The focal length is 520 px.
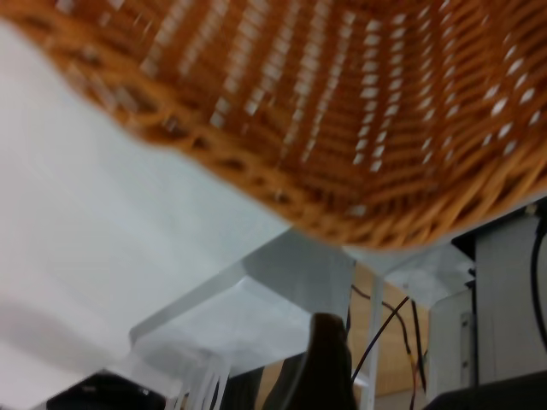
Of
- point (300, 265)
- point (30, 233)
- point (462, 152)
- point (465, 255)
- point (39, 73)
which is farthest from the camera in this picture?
point (300, 265)

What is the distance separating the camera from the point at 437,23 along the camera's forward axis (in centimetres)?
20.5

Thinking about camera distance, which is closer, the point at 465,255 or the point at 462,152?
the point at 462,152

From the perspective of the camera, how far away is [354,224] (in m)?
0.184

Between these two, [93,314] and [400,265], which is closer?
[93,314]

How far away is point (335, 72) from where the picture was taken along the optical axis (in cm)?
21.8

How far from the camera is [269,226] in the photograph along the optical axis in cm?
36.4

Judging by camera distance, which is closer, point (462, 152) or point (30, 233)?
point (462, 152)

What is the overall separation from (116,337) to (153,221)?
0.818ft

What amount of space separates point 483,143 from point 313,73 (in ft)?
0.257

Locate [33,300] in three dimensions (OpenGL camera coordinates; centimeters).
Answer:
(-24.5, -9.5, -54.7)

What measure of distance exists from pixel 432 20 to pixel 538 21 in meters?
0.047

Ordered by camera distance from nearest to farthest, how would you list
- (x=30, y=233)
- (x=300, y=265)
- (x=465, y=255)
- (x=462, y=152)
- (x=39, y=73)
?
(x=462, y=152), (x=39, y=73), (x=30, y=233), (x=465, y=255), (x=300, y=265)

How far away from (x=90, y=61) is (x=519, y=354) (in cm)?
57.1

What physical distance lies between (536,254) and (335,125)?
1.696 feet

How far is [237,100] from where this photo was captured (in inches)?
7.56

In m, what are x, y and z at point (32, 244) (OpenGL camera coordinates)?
(-0.206, -0.031, -0.455)

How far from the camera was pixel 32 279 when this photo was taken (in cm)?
50.9

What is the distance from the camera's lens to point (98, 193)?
0.377 metres

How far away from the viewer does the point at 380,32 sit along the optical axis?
8.64 inches

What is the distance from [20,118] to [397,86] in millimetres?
238

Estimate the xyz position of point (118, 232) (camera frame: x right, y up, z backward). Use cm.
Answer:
(-11.9, -1.8, -41.1)

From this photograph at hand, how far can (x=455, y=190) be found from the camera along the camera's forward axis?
16.3cm
